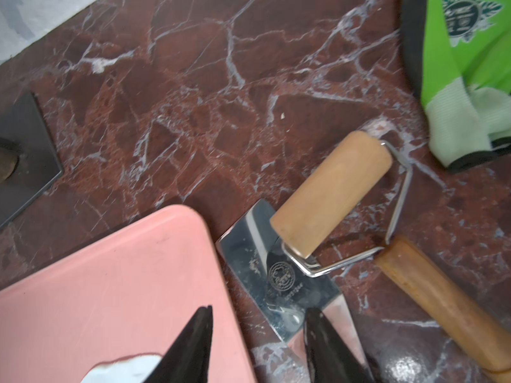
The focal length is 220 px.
Compared with the jaws, is the grey scraper blade at (282, 290) on the left or the right?
right
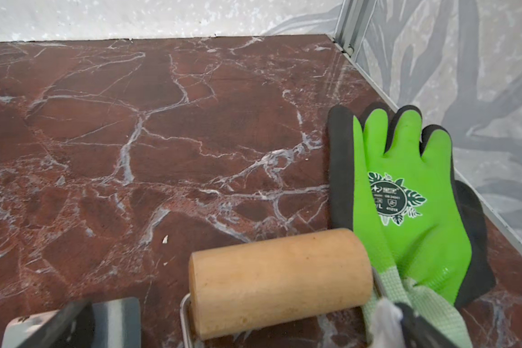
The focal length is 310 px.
Compared with the jaws, is the wooden rolling pin at (261, 283) on the left or the right?
right
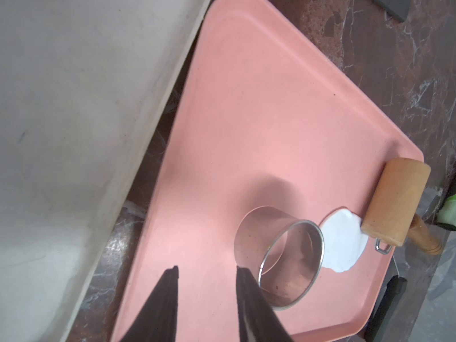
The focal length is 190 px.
Compared with the jaws, is the pink tray at (282, 139) on the left or the right?
right
